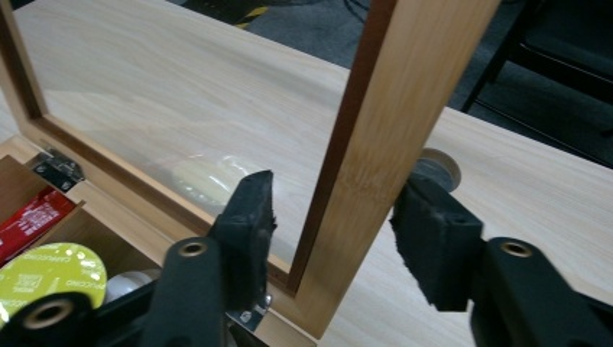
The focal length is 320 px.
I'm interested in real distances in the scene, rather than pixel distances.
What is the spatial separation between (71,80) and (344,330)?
1.221ft

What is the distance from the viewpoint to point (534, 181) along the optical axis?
27.8 cm

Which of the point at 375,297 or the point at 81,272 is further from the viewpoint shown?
the point at 375,297

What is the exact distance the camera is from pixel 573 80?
74.3cm

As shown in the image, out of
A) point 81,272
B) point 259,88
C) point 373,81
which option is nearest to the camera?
point 373,81

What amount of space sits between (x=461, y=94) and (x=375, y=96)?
134.6 centimetres

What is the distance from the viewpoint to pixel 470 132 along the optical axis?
0.308 metres

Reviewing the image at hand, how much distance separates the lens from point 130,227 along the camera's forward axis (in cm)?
16.9

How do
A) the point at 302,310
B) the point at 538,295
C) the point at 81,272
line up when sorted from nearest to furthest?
the point at 538,295
the point at 302,310
the point at 81,272

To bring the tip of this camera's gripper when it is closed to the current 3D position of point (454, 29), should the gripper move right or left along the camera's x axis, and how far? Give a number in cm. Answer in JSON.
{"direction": "right", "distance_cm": 2.1}

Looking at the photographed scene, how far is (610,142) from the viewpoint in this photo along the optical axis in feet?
3.696

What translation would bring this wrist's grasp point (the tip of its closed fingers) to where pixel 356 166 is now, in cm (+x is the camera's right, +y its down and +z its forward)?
(0.5, -0.8, -2.4)

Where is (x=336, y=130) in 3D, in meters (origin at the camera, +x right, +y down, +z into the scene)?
(0.008, -0.012, 0.087)

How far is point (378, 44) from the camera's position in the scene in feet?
0.230

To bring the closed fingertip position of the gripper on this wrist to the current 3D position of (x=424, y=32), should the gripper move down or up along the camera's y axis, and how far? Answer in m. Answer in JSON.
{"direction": "up", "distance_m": 0.036}

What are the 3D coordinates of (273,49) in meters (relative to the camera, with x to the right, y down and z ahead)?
(-0.038, -0.147, 0.373)

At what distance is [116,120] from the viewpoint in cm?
30.8

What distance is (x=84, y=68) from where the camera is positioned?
0.349 metres

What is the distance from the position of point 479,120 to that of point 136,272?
327 millimetres

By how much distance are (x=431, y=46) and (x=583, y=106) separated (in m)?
1.594

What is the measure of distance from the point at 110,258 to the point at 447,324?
23.0cm

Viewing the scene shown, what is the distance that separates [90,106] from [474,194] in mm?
379

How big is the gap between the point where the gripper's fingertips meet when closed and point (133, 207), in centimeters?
11.9

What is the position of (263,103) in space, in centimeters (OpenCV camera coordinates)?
(-4.3, -7.2, 32.5)

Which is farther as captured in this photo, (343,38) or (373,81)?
(343,38)

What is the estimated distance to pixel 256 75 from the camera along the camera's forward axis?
1.140ft
